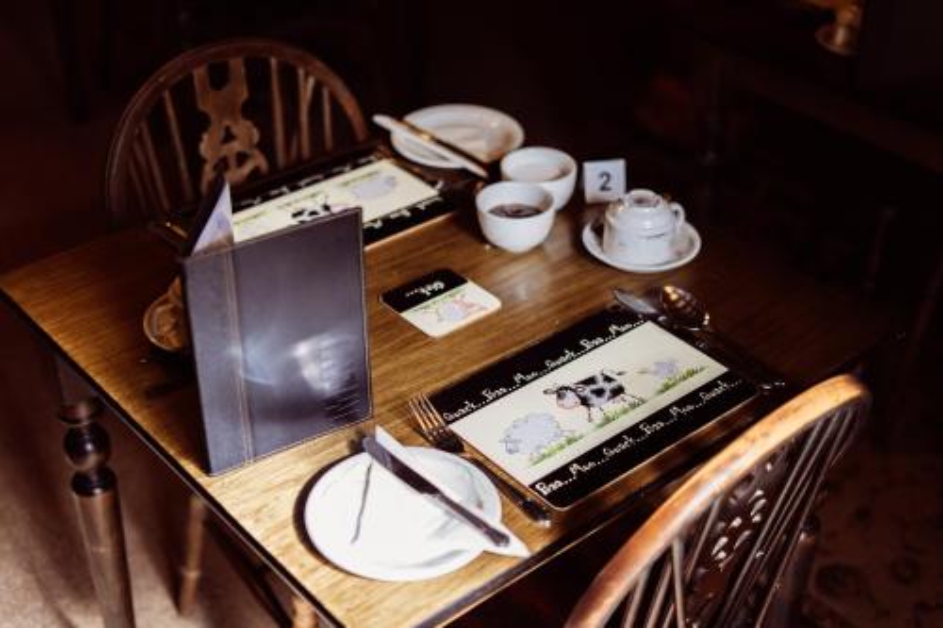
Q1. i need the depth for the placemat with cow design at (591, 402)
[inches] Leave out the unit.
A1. 65.4

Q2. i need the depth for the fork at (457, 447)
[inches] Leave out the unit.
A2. 63.0

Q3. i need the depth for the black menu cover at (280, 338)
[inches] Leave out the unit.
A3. 60.5

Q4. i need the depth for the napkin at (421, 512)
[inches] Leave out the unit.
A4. 60.5

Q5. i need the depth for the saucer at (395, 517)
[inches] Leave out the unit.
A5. 60.2

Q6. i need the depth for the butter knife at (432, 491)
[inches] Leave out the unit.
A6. 60.1

